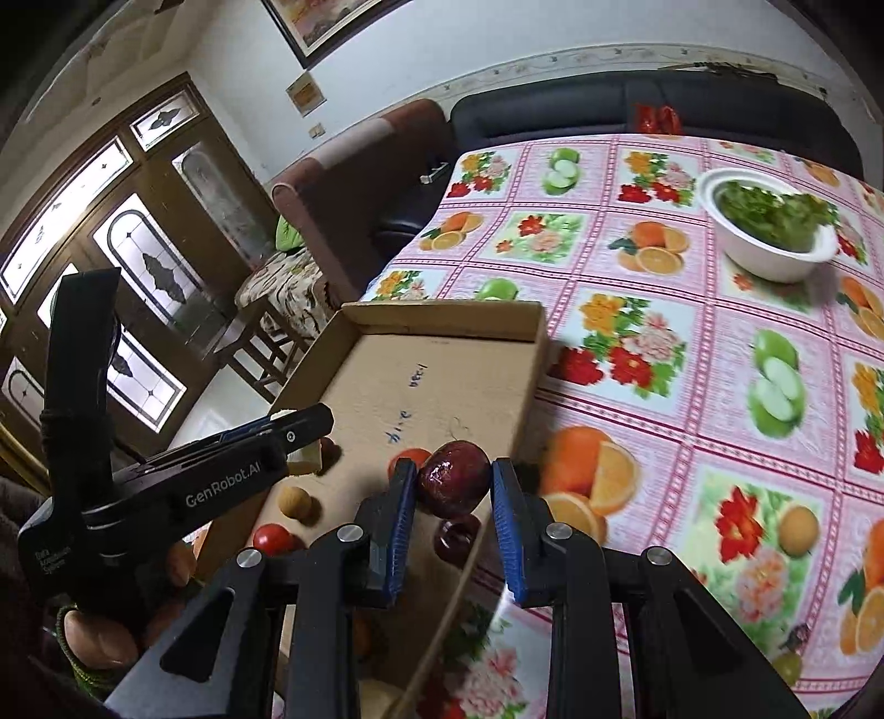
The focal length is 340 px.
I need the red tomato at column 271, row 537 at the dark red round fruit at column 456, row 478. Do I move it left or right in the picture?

Right

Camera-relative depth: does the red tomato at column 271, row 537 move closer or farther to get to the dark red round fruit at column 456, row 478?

Closer

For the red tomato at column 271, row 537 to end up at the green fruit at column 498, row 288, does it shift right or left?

Right

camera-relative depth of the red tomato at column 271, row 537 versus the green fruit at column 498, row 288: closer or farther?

Closer

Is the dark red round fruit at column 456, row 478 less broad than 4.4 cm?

Yes

